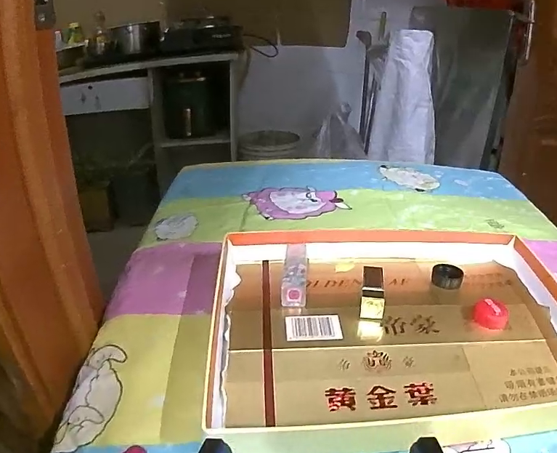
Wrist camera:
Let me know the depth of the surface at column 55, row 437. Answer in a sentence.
The z-distance from the camera to the surface at column 55, row 437 is 25.0 cm.
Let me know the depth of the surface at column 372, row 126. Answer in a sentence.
The z-distance from the camera to the surface at column 372, row 126 is 172.4 cm.
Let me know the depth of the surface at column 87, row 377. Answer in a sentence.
The z-distance from the camera to the surface at column 87, row 377 is 29.6 cm.
